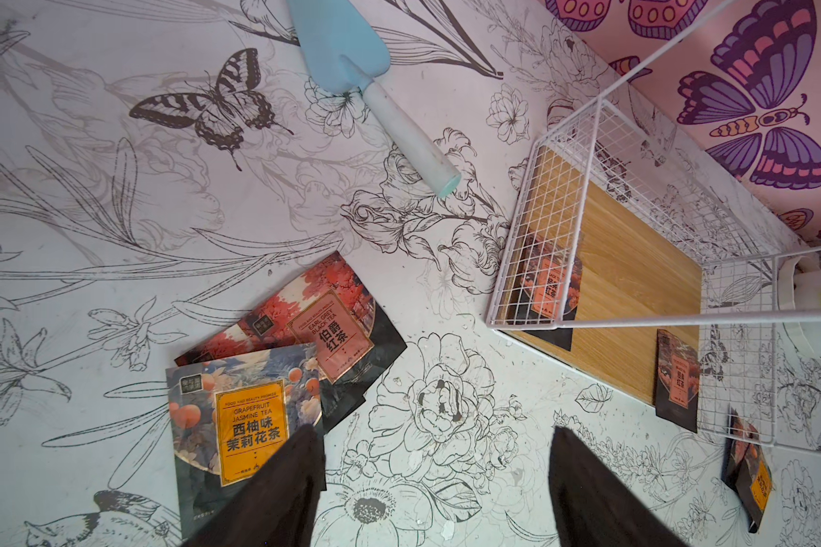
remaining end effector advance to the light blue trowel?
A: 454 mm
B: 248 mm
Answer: B
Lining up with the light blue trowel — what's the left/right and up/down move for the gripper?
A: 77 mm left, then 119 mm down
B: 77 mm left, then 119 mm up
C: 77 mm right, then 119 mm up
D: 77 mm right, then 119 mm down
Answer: B
